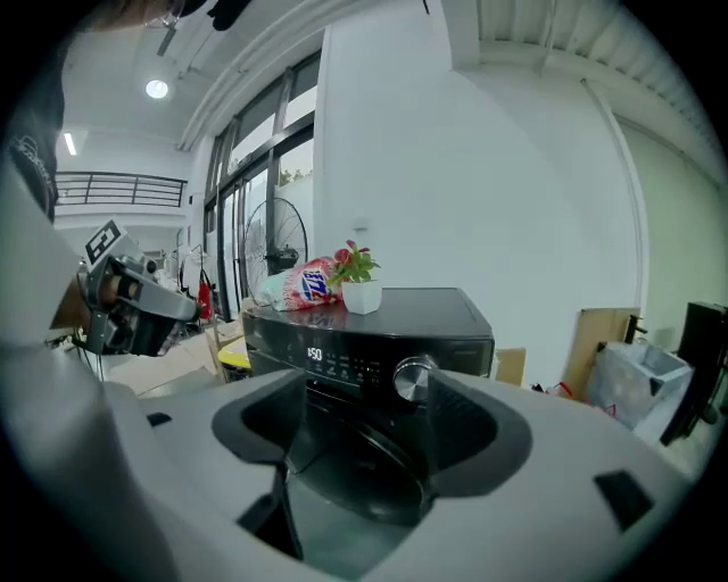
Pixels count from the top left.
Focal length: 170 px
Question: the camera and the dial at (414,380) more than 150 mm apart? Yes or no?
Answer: yes

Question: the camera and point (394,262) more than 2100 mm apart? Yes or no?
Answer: no

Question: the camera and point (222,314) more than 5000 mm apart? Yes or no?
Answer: no

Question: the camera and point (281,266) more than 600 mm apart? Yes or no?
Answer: yes

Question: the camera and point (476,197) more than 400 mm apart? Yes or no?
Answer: yes

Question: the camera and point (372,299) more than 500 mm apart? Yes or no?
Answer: no

